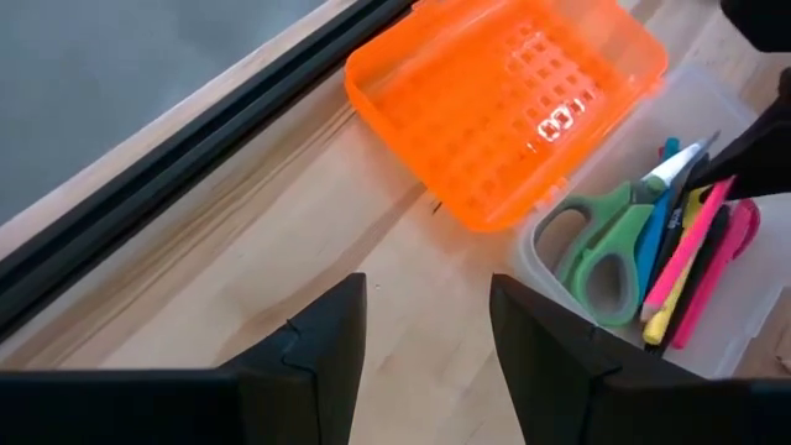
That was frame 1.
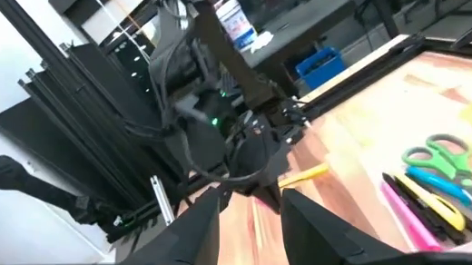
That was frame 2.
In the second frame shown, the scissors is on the right.
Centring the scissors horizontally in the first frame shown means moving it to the left.
